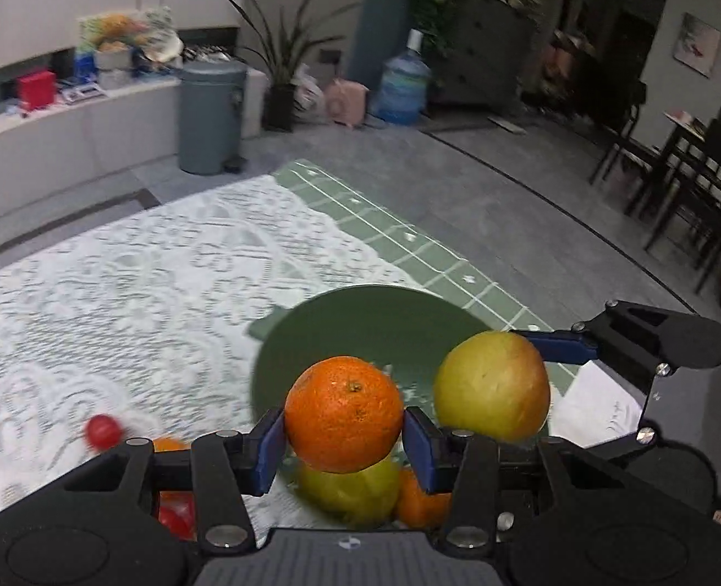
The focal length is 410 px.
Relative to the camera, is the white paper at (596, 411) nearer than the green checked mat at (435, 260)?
Yes
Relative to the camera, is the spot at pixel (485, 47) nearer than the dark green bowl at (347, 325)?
No
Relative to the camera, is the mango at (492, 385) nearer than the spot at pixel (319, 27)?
Yes
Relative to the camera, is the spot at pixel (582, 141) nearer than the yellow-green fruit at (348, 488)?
No
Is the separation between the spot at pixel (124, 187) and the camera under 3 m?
Yes
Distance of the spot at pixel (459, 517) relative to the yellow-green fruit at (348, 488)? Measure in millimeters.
164 mm
